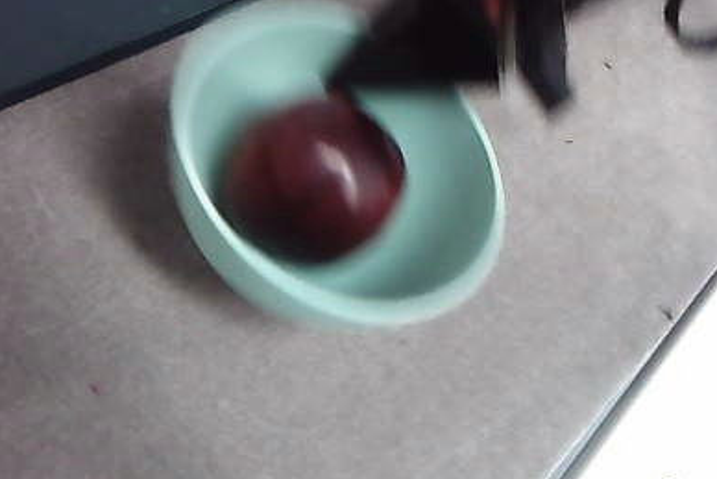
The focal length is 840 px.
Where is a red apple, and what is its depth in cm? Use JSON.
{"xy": [313, 178], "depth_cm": 30.4}
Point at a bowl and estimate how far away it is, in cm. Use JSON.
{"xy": [265, 58], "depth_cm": 33.1}
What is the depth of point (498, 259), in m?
0.40
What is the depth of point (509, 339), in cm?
38.6
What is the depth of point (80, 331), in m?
0.30
